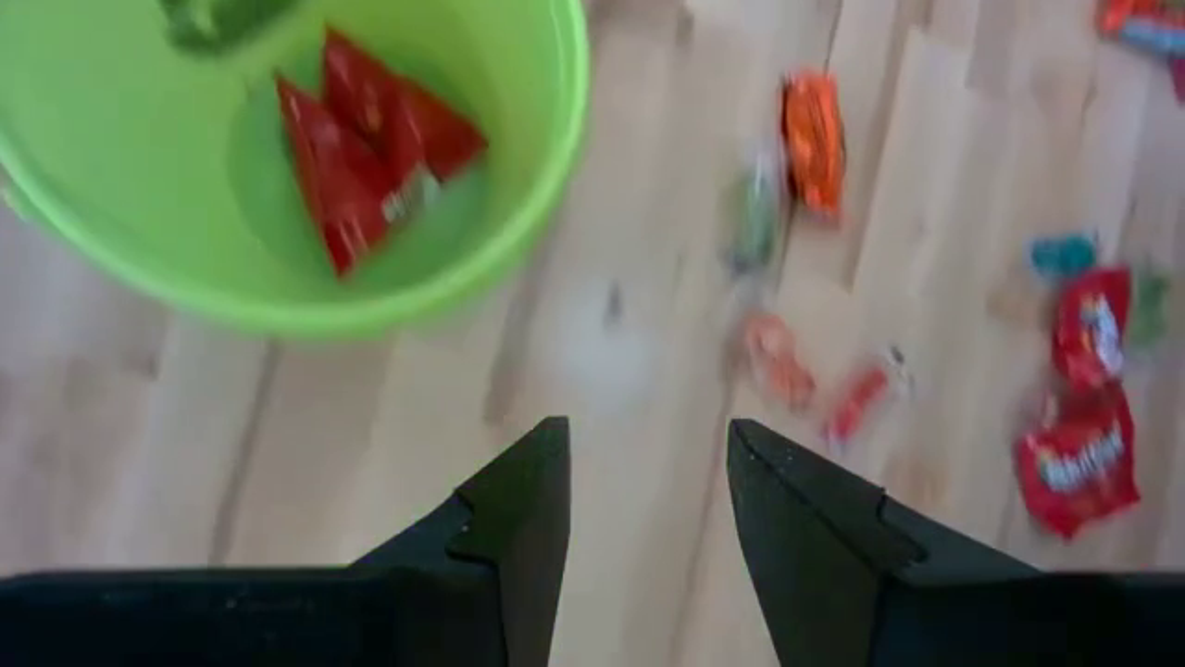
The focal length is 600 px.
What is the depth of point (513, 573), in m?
0.063
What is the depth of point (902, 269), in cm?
33.1
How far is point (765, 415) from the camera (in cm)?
30.9
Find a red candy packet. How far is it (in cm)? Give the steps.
Position in the image: (1076, 453)
Opposite edges: (1062, 397), (1092, 519)
Size in pixels = √((1092 − 1062)² + (519 − 397)²) = 126 px
True size ≈ 7.5 cm
Distance = focal length × true size ÷ size in pixels = 600 × 7.5 ÷ 126 = 35.7 cm
